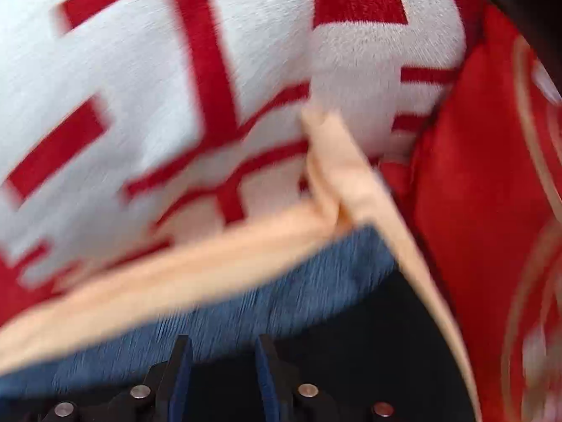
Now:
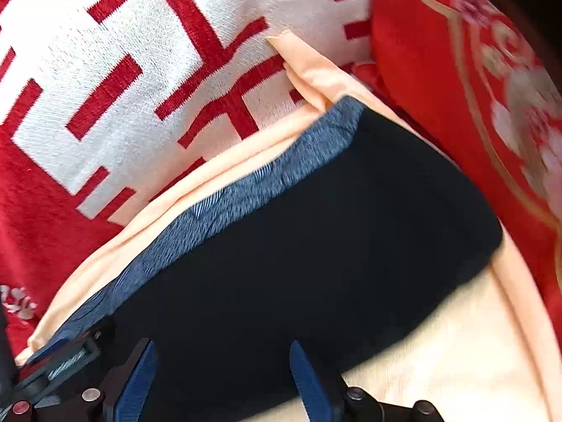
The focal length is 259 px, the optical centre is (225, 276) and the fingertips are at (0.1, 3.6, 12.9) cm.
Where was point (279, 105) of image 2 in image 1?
[281, 191]
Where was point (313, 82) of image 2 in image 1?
[338, 189]
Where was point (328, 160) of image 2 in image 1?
[330, 314]
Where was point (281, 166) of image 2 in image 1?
[269, 298]
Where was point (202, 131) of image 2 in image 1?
[177, 215]
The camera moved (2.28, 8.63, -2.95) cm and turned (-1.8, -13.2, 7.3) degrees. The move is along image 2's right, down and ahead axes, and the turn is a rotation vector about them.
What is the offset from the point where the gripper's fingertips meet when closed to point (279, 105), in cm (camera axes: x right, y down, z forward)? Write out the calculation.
In image 1: (281, 191)
Lens distortion: too large to triangulate
Estimated depth ≈ 18.9 cm
Right of the camera ≈ 4.8 cm
Down from the camera ≈ -15.2 cm
From the fingertips = (right, down, depth) - fingertips = (4.8, -15.2, 18.9) - (0.1, 3.6, 12.9) = (4.7, -18.8, 6.0) cm
Would closing now pinch that exact spot? no
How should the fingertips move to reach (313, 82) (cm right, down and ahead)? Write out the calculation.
In image 1: (338, 189)
Lens distortion: too large to triangulate
Estimated depth ≈ 15.4 cm
Right of the camera ≈ 7.0 cm
Down from the camera ≈ -15.5 cm
From the fingertips = (right, down, depth) - fingertips = (7.0, -15.5, 15.4) - (0.1, 3.6, 12.9) = (6.9, -19.1, 2.5) cm
Would closing now pinch that exact spot? no
